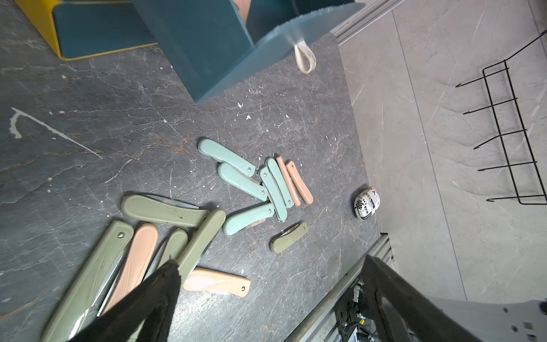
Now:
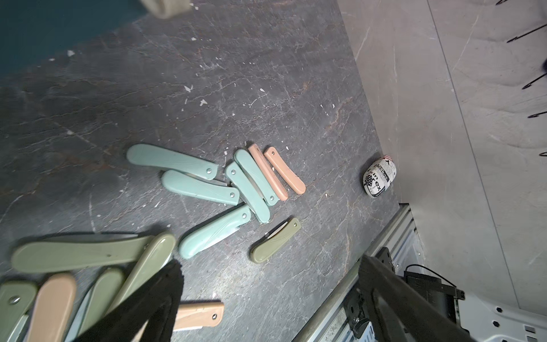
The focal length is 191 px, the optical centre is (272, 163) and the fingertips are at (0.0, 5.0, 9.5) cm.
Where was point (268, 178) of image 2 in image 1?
[288, 185]
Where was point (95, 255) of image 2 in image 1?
[172, 215]
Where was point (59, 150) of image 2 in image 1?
[157, 132]
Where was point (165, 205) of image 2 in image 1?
[217, 190]
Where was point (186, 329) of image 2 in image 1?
[222, 293]
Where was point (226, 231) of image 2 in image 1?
[256, 220]
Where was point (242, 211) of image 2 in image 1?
[268, 207]
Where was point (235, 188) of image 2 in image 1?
[265, 187]
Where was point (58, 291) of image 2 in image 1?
[149, 236]
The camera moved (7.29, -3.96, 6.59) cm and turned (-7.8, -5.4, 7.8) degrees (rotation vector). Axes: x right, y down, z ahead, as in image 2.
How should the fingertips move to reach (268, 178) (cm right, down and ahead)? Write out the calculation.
Match in image 1: (288, 185)
Lens distortion: small
With the camera's turn undone = (288, 185) rotated by (7.8, 5.4, -7.8) degrees = (307, 155)
Disparity in x = 307 - 268 = 39 px
Pixels from centre = 307 - 272 = 35 px
Depth = (focal length · move right - pixels from centre · move ahead) / disparity = (191 · 7.29 - 35 · 6.59) / 39 = (1392.39 - 230.65) / 39 = 1161.74 / 39 = 29.8 cm
Right of the camera ≈ -0.7 cm
Down from the camera ≈ 2.1 cm
From the fingertips = (right, down, depth) - fingertips = (-0.7, 2.1, 29.8) - (0.0, 5.0, 9.5) = (-0.7, -2.9, 20.3) cm
Between the fingers? no
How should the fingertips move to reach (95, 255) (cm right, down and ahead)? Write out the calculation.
Match in image 1: (172, 215)
Lens distortion: small
With the camera's turn undone = (172, 215) rotated by (7.8, 5.4, -7.8) degrees = (202, 197)
Disparity in x = 202 - 95 = 107 px
Pixels from centre = 202 - 272 = -70 px
Depth = (focal length · move right - pixels from centre · move ahead) / disparity = (191 · 7.29 - (-70) · 6.59) / 107 = (1392.39 - (-461.3)) / 107 = 1853.69 / 107 = 17.3 cm
Right of the camera ≈ -16.1 cm
Down from the camera ≈ 7.8 cm
From the fingertips = (right, down, depth) - fingertips = (-16.1, 7.8, 17.3) - (0.0, 5.0, 9.5) = (-16.1, 2.8, 7.8) cm
Between the fingers? no
